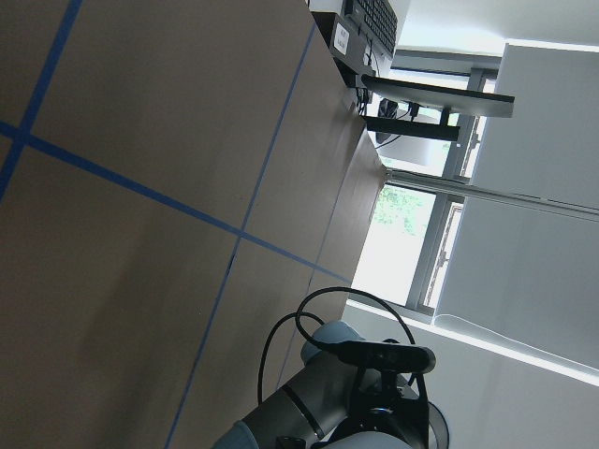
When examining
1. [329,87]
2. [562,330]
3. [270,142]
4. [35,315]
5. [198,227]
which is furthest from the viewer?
[562,330]

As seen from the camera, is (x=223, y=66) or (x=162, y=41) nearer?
(x=162, y=41)

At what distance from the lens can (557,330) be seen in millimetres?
1889

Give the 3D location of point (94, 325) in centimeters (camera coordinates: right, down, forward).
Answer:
(-24.9, 12.0, 52.9)

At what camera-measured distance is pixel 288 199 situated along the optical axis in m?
0.869

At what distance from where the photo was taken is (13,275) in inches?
16.43

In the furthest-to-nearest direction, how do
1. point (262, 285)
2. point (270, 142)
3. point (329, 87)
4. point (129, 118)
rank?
point (329, 87) → point (262, 285) → point (270, 142) → point (129, 118)

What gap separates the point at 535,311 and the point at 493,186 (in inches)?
23.00

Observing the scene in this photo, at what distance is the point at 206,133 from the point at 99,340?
0.308 meters

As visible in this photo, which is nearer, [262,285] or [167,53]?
[167,53]

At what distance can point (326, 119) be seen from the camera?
935mm

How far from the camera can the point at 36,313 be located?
0.452 meters

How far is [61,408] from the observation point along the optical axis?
51.5cm

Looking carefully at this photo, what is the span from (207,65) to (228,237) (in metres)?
0.275

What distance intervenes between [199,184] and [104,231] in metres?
0.169

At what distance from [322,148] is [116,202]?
1.768 feet

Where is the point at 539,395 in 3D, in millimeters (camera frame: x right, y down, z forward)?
(1036, 729, 1867)

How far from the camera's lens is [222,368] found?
2.603 ft

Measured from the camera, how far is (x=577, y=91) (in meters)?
1.977

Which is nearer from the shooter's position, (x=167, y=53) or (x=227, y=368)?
(x=167, y=53)

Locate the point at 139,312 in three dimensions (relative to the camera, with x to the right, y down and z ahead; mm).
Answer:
(-218, 118, 593)

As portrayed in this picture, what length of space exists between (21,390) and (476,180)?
196.7 cm

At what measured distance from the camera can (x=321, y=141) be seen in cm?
94.1
